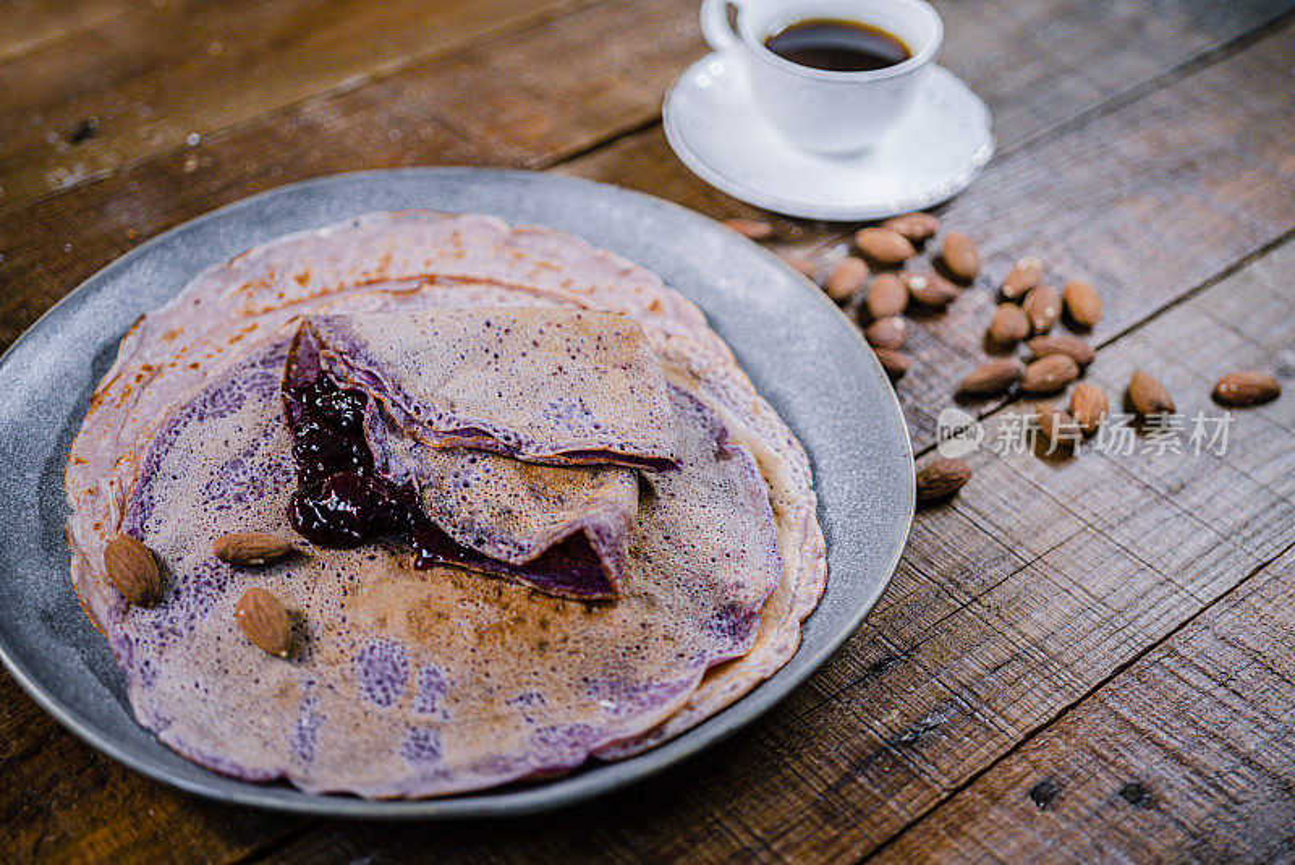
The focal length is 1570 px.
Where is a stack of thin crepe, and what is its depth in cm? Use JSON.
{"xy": [475, 478], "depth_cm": 44.9}
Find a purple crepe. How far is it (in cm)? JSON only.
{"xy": [421, 629], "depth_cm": 42.6}
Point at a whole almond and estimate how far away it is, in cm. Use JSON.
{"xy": [251, 548], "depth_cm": 43.5}
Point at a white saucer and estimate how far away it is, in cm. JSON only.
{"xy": [813, 177], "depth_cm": 62.5}
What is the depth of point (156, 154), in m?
0.630
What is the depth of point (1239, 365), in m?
0.566
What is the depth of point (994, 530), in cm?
50.5
